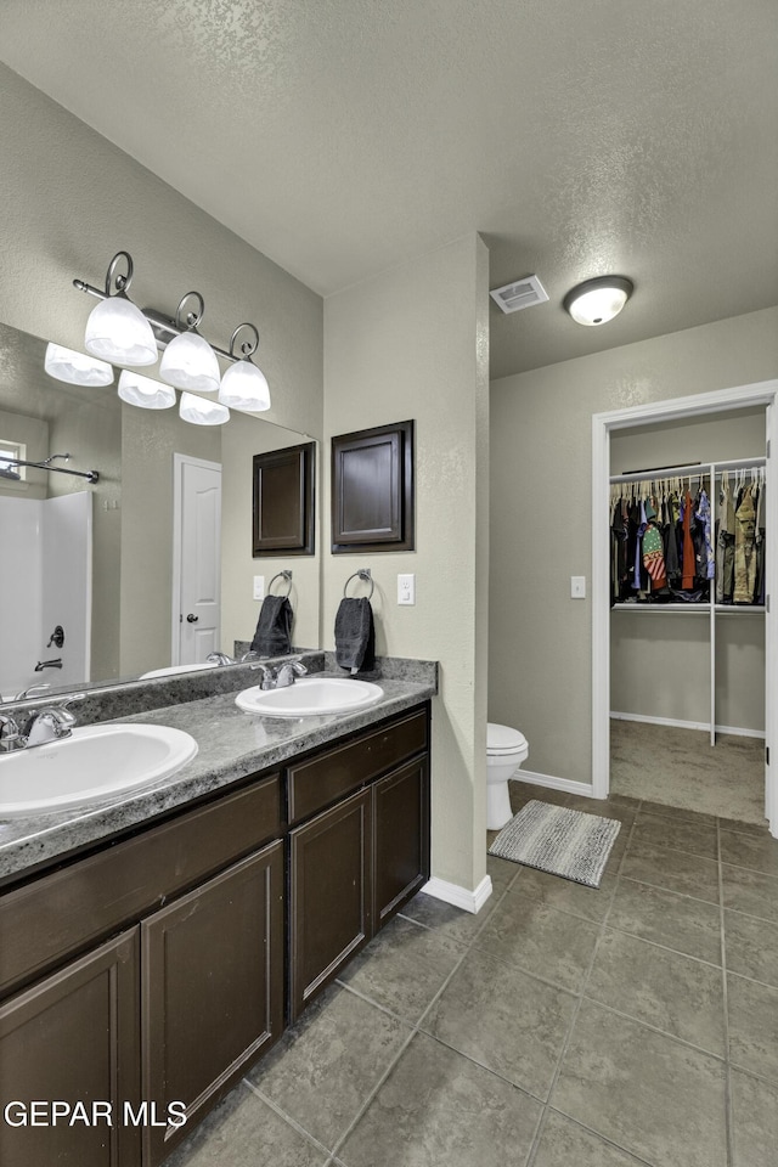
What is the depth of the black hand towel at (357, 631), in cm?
210.2
